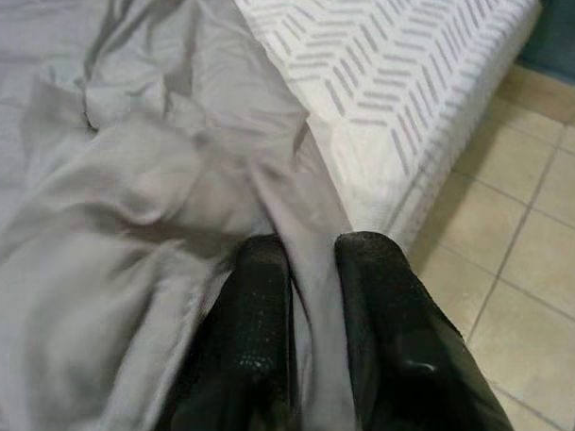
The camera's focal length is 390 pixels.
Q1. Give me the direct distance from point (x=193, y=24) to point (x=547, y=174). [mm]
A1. 830 mm

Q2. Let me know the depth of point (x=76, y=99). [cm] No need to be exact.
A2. 28 cm

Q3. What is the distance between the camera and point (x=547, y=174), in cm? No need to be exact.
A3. 84 cm

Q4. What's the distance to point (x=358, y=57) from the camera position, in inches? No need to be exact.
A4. 13 in

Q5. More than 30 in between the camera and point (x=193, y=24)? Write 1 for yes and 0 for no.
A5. 0

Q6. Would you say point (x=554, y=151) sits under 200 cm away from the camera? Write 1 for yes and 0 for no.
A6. 1

